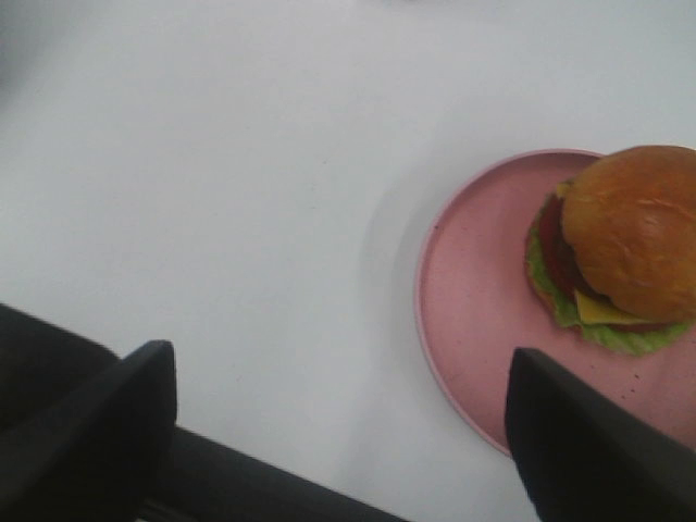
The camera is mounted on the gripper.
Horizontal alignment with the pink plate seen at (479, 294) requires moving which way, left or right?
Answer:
Right
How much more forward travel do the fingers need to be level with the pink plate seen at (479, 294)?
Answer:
20.1 centimetres
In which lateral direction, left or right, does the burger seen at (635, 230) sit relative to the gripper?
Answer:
Right
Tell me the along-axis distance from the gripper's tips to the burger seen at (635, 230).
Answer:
14.9 centimetres
